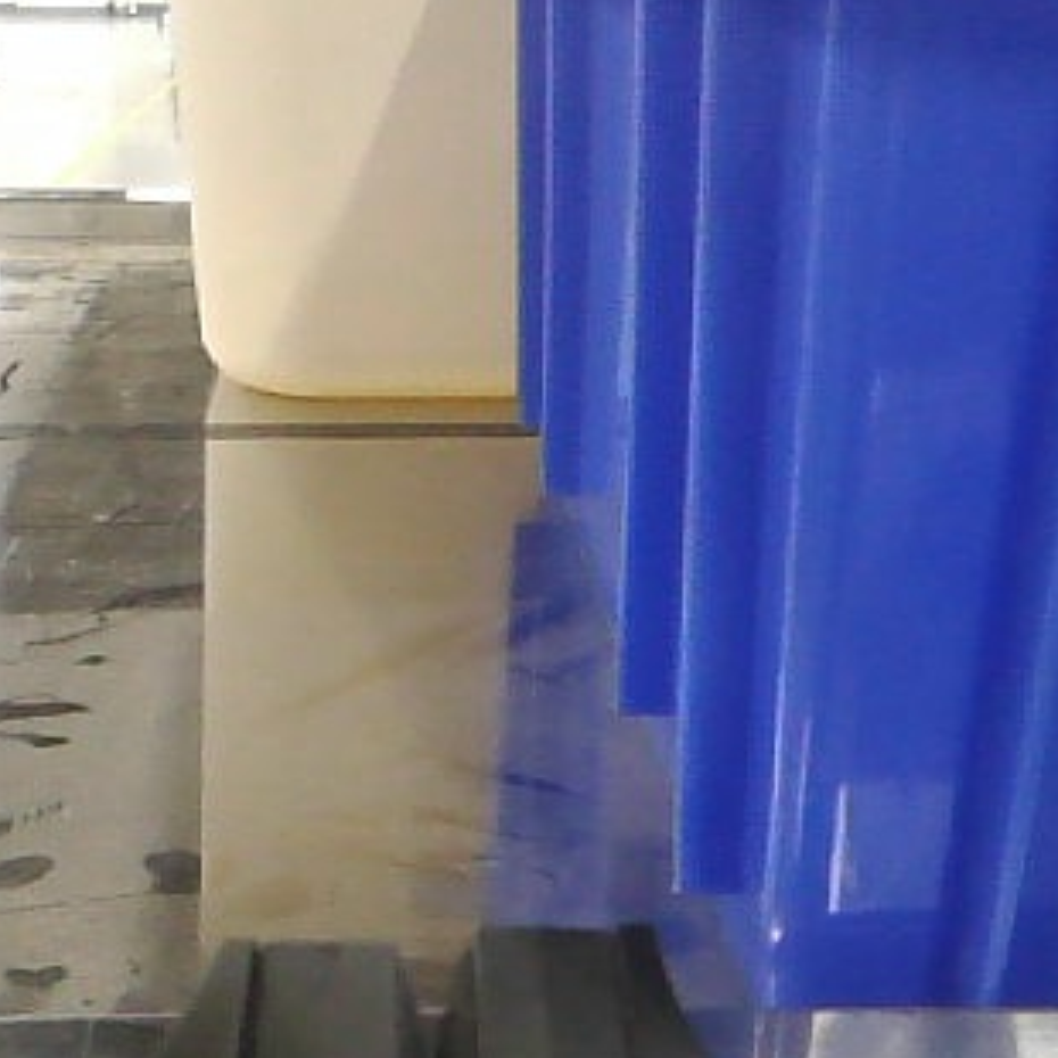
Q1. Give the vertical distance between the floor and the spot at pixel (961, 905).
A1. 1.1 in

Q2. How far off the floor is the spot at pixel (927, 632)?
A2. 2.7 in

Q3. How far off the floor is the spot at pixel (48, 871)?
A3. 0.0 in

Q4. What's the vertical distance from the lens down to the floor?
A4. 6.1 in

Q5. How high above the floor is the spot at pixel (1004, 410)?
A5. 3.9 in

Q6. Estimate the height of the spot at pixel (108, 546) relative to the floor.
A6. 0.0 in

